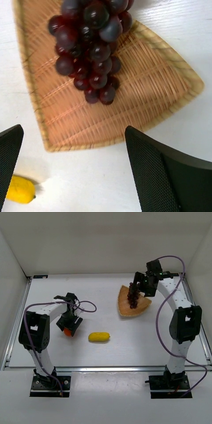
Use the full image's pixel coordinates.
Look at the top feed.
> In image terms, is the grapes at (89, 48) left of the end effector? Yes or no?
no
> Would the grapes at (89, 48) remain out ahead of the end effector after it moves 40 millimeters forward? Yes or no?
yes
